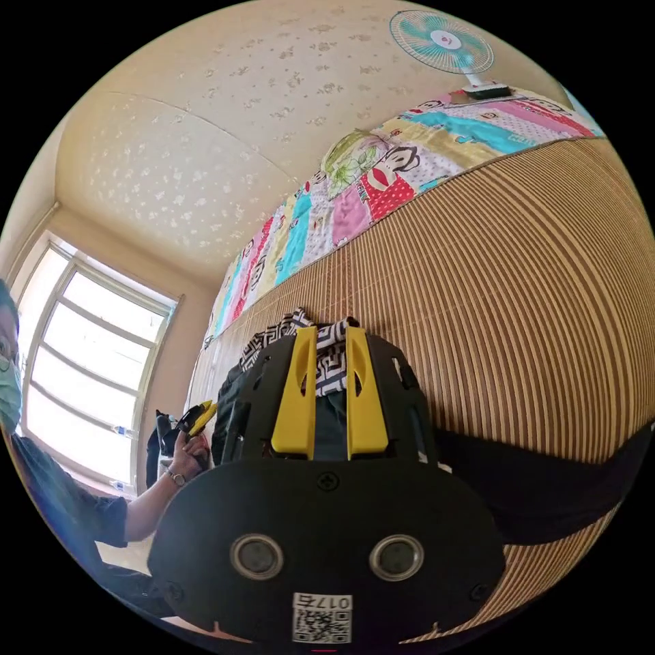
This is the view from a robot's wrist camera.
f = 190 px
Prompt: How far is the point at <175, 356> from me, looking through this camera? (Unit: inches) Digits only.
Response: 54.1

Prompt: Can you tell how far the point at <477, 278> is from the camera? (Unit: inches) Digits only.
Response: 6.9

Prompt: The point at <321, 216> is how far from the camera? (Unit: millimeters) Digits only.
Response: 578

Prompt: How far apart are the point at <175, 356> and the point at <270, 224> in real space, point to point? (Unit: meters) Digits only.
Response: 1.363

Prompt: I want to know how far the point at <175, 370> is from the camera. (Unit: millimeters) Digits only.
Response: 1338

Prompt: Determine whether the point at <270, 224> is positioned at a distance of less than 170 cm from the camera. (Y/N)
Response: Y.

